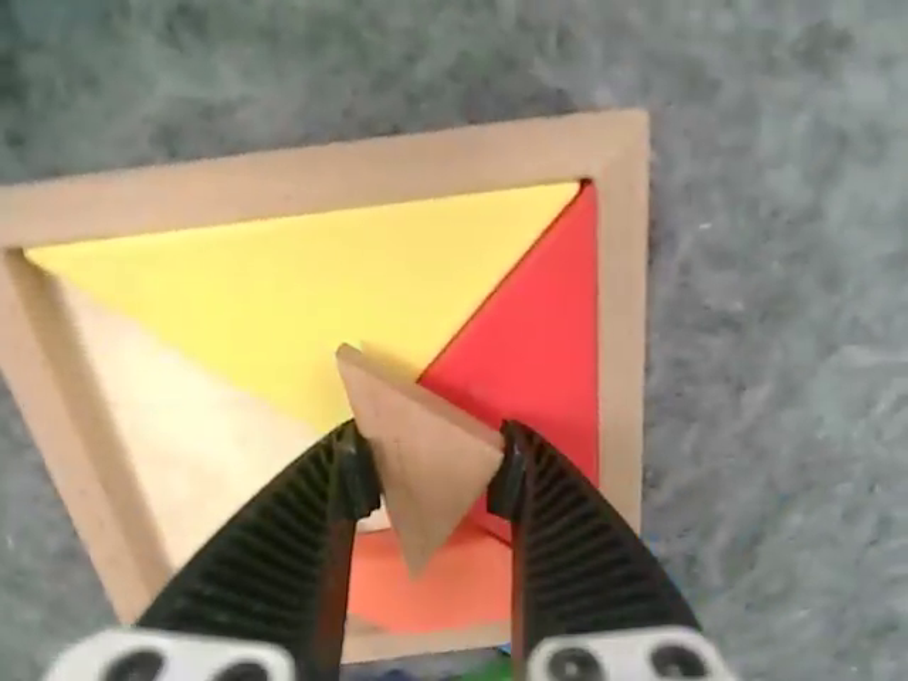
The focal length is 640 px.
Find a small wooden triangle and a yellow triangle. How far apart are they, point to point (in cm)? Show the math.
Small wooden triangle: pixel (440, 454), depth ≈ 12.3 cm
Yellow triangle: pixel (260, 298), depth ≈ 12.3 cm
Difference in the image plane ≈ 4.6 cm
Depth difference = 12.3 - 12.3 = 0.0 cm
Distance = sqrt(difference in the image plane^2 + depth difference^2) = sqrt(4.6^2 + 0.0^2) = 4.6 cm
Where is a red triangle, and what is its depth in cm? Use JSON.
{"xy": [521, 362], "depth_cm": 13.5}
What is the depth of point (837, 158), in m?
0.132
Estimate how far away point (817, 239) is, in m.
0.139
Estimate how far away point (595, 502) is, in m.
0.104
